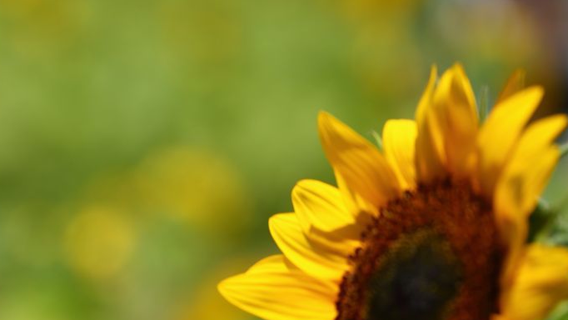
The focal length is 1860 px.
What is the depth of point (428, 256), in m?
0.528
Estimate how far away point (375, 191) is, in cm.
54.1
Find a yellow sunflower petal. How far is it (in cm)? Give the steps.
Position in the image: (528, 173)
Edges: (506, 234), (554, 114)
Size in pixels = sqrt((554 - 506)**2 + (234 - 114)**2) = 129 px
Physical size ~ 3.4 cm
Distance from the camera = focal length * physical size / size in pixels = 1860 * 3.4 / 129 = 49.0 cm
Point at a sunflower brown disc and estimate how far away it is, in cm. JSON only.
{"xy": [419, 302], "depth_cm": 52.8}
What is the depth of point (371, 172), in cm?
53.8
